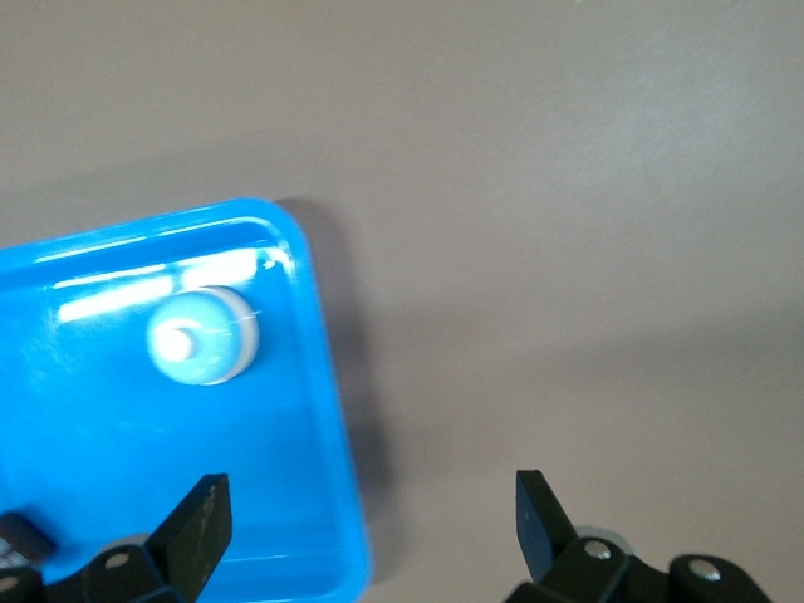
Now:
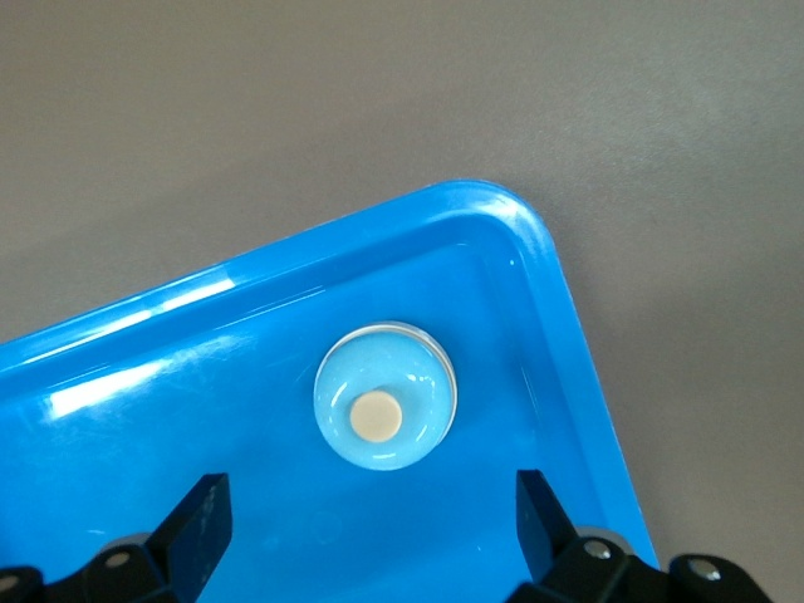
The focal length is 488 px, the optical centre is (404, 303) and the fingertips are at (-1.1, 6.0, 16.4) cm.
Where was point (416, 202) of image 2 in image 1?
[217, 209]
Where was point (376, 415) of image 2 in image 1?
[174, 345]
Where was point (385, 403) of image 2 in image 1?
[180, 338]
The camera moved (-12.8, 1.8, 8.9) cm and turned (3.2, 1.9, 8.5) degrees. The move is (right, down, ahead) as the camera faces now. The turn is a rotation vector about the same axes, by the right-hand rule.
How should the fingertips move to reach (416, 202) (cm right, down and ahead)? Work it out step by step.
Same point in image 1: (217, 209)
Lens distortion: small
With the camera's turn undone = (217, 209) rotated by (-3.2, -1.9, -8.5) degrees = (190, 266)
Parallax in x = 190 - 416 = -226 px
Pixels from centre = 190 - 404 = -214 px
Depth = (focal length * move right - pixels from centre * move ahead) / parallax = (488 * (-12.8) - (-214) * 8.9) / (-226) = (-6246.4 - (-1904.6)) / (-226) = -4341.8 / (-226) = 19.2 cm
Right of the camera = (x - centre x) * depth / focal length = (416 - 404) * 19.2 / 488 = 0.5 cm
Down from the camera = (y - centre y) * depth / focal length = (202 - 303) * 19.2 / 488 = -4.0 cm
From the fingertips = (right, down, depth) - fingertips = (0.5, -4.0, 19.2) - (-1.1, 6.0, 16.4) = (1.6, -10.0, 2.8) cm
If I closed now, would that point be between the fingertips? no
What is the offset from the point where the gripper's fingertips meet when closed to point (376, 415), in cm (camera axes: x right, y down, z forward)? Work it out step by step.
Same point in image 1: (174, 345)
Lens distortion: small
With the camera's turn undone = (174, 345) rotated by (-3.2, -1.9, -8.5) degrees = (163, 409)
Parallax in x = 163 - 376 = -213 px
Pixels from centre = 163 - 404 = -241 px
Depth = (focal length * move right - pixels from centre * move ahead) / parallax = (488 * (-12.8) - (-241) * 8.9) / (-213) = (-6246.4 - (-2144.9)) / (-213) = -4101.5 / (-213) = 19.3 cm
Right of the camera = (x - centre x) * depth / focal length = (376 - 404) * 19.3 / 488 = -1.1 cm
Down from the camera = (y - centre y) * depth / focal length = (415 - 303) * 19.3 / 488 = 4.4 cm
From the fingertips = (right, down, depth) - fingertips = (-1.1, 4.4, 19.3) - (-1.1, 6.0, 16.4) = (0.0, -1.6, 2.9) cm
If I closed now, would that point be between the fingertips? no
